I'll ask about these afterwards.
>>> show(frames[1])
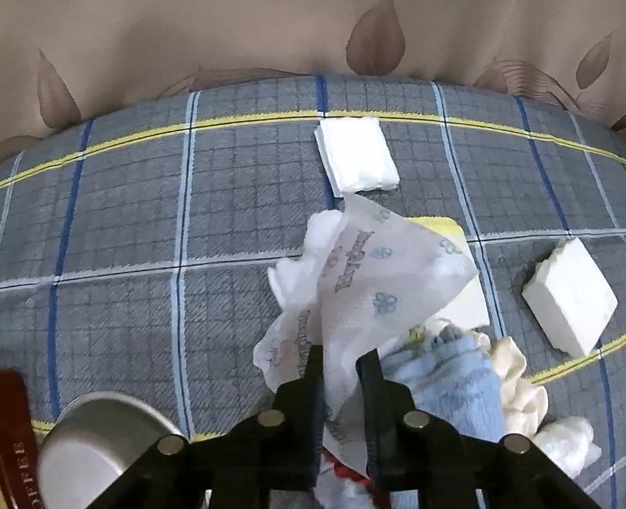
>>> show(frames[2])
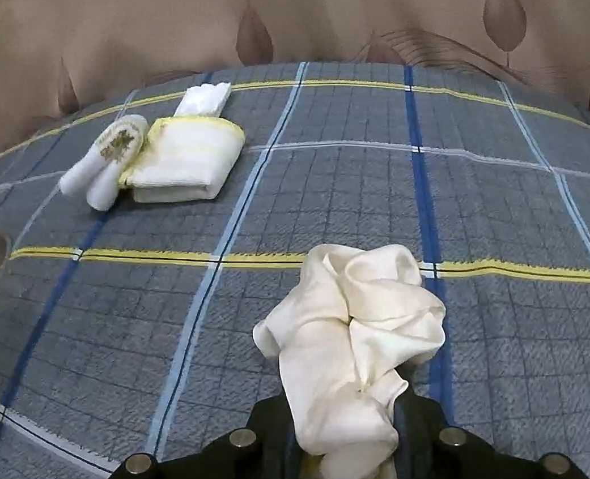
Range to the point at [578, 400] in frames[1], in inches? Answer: Roughly 6.6 in.
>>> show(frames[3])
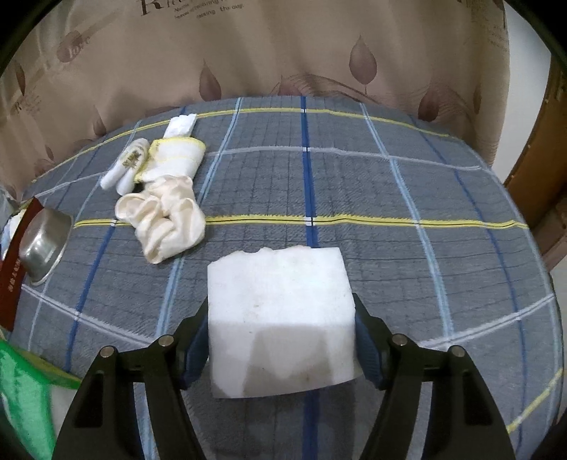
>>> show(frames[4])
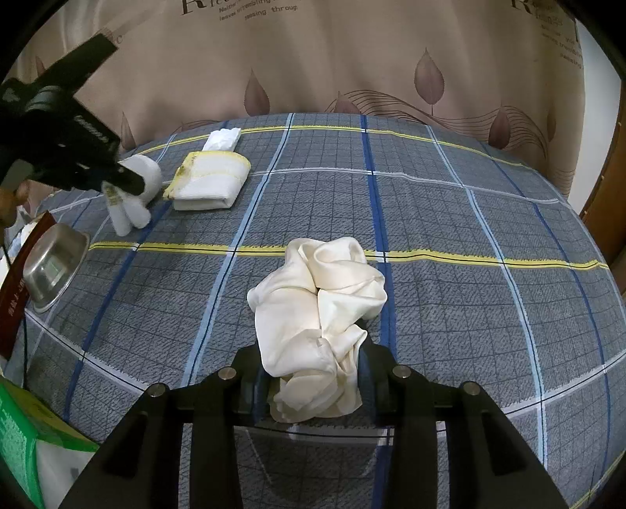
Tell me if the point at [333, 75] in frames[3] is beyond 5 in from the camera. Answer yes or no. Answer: Yes.
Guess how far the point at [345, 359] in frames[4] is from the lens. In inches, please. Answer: Roughly 3.6 in.
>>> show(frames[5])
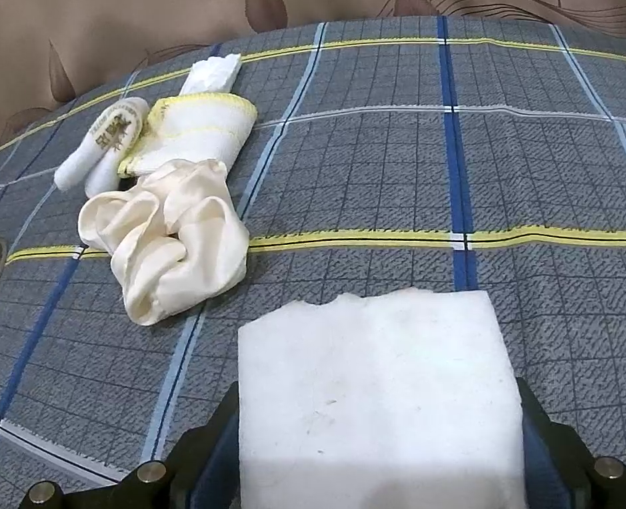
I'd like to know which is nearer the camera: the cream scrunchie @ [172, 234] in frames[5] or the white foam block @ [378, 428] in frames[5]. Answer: The white foam block.
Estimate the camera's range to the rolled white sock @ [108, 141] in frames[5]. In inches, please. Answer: Roughly 8.4 in.
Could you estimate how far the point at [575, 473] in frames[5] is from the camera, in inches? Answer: Roughly 2.4 in.
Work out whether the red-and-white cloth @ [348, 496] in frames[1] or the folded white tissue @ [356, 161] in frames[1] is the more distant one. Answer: The folded white tissue.
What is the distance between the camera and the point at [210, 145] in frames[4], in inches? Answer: Roughly 10.4 in.
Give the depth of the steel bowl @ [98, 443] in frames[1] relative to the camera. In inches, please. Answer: Roughly 5.1 in.
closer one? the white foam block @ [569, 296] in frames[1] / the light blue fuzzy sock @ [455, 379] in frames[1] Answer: The light blue fuzzy sock.
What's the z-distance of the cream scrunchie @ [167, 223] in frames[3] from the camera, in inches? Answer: Roughly 6.0 in.
